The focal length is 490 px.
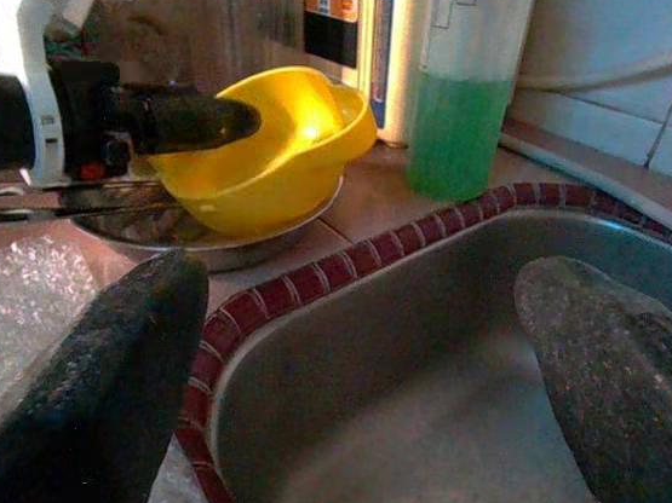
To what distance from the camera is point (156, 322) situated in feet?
0.235

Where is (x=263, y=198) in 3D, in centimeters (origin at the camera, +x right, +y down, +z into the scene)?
(-3.6, -2.6, 23.8)

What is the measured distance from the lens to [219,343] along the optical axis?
0.755 ft

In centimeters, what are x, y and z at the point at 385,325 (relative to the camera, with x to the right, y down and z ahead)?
(3.2, 4.9, 32.0)

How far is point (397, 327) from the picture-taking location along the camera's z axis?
328 millimetres

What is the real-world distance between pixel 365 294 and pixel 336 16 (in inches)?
8.70

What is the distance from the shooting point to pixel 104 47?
1.283 feet

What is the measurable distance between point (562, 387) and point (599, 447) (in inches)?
0.46

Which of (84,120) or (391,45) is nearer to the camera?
(84,120)

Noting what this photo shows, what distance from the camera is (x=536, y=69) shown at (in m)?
0.443

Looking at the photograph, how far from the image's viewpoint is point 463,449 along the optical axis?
0.352m

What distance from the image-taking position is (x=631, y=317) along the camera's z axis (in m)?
0.070

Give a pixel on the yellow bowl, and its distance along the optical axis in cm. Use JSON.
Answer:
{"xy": [268, 146], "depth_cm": 30.8}

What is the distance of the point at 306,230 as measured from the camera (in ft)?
0.978

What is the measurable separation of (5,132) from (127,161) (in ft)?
0.167

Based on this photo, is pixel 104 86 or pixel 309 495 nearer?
pixel 104 86

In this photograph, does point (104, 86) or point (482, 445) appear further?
point (482, 445)

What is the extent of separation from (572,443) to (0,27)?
10.33 inches
